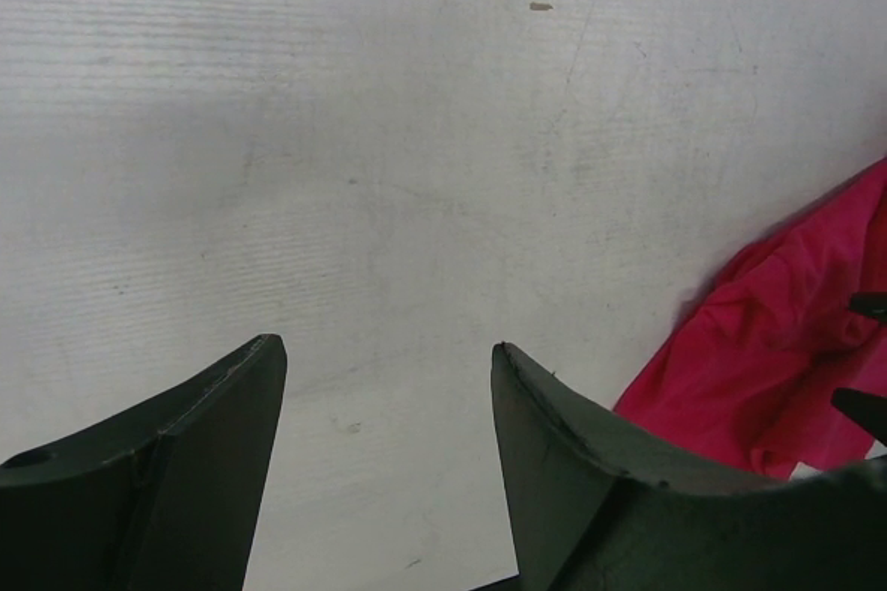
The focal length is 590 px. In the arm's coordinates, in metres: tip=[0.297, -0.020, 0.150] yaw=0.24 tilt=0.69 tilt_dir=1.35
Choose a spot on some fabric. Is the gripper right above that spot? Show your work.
Fabric: pixel (739, 385)
Going straight down, the gripper lands at: (298, 246)
Offset right in the image ≈ 0.283 m
Offset up in the image ≈ -0.111 m
Image right, in the arm's axes = (cos(yaw), sin(yaw)) = (cos(0.24), sin(0.24)) = (0.971, 0.238)
Image up, in the arm's axes = (-sin(yaw), cos(yaw)) = (-0.238, 0.971)
Move = offset right × image right + offset up × image up = 0.283 × (0.971, 0.238) + (-0.111) × (-0.238, 0.971) = (0.301, -0.040) m
Target = tip + move = (0.297, -0.020) + (0.301, -0.040) = (0.598, -0.060) m
Distance to move = √(0.301² + (-0.040)²) = 0.304 m
Lined up (within 0.02 m)? 0.304 ≥ 0.02, so no
